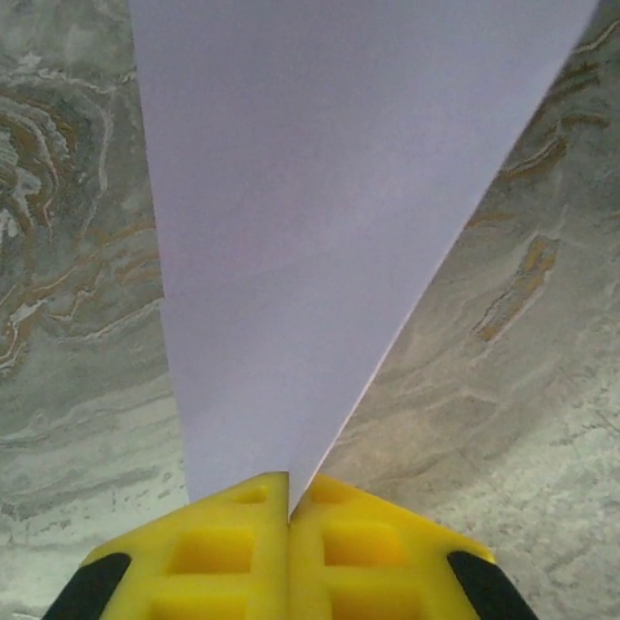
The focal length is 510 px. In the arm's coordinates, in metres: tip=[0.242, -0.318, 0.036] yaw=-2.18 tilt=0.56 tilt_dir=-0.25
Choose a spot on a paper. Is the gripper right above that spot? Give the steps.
Paper: pixel (328, 138)
Going straight down, the gripper lands at: (303, 476)
Gap right in the image ≈ 0.006 m
Gap up in the image ≈ 0.075 m
Image right, in the arm's axes = (cos(yaw), sin(yaw)) = (cos(-2.18), sin(-2.18)) = (-0.572, -0.820)
Image up, in the arm's axes = (-sin(yaw), cos(yaw)) = (0.820, -0.572)
Move = gap right * image right + gap up * image up = 0.006 * (-0.572, -0.820) + 0.075 * (0.820, -0.572) = (0.058, -0.048) m
Target = tip + move = (0.242, -0.318) + (0.058, -0.048) = (0.300, -0.366) m
Length of the move = sqrt(0.058^2 + (-0.048)^2) = 0.075 m
Lined up (within 0.02 m)? 0.075 >= 0.02, so no
